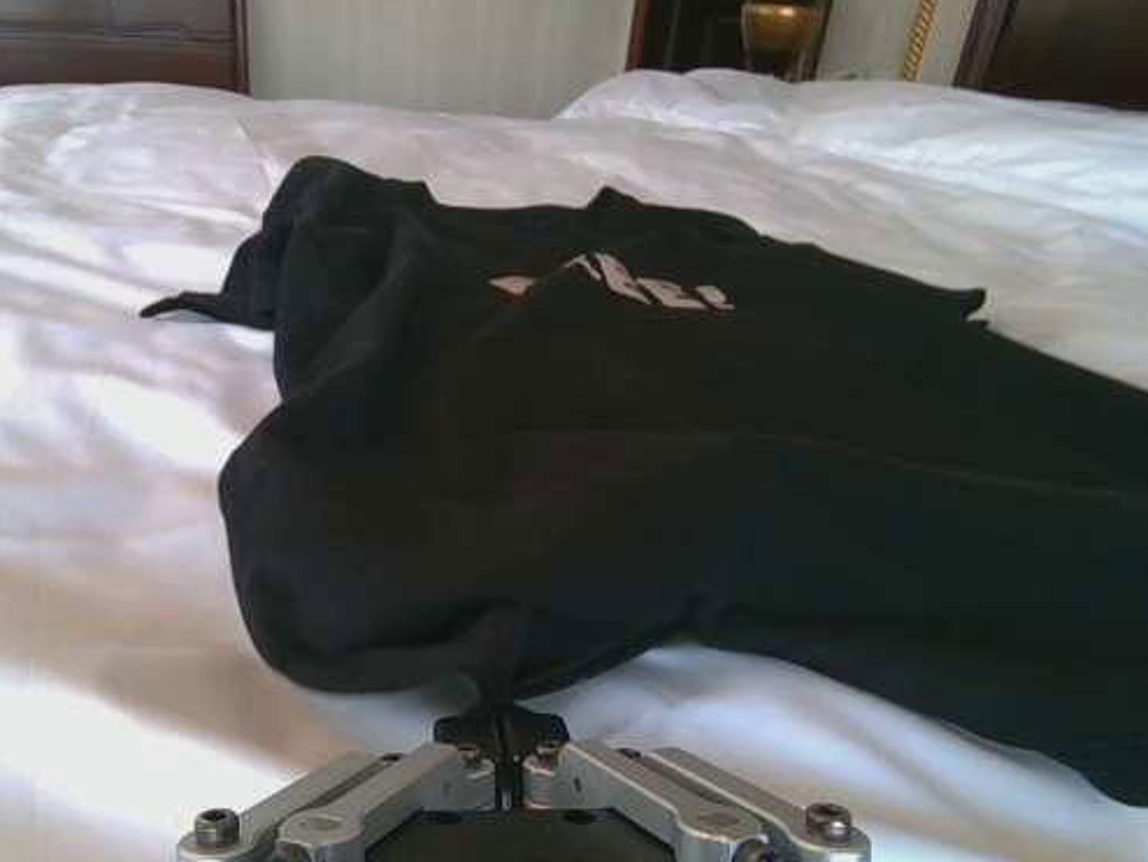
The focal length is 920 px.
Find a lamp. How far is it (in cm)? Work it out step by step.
Pixel: (777, 19)
Edges: (742, 13), (821, 13)
Apparent size = 821 - 742 = 79 px
Physical size ≈ 20.1 cm
Depth = focal length * physical size / apparent size = 920 * 20.1 / 79 = 234.1 cm
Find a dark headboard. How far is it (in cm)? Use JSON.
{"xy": [1077, 26], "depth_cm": 189.1}
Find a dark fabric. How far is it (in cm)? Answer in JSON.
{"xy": [442, 433], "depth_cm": 32.5}
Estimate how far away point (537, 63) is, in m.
3.551
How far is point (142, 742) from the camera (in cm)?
20.8
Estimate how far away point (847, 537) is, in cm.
27.4
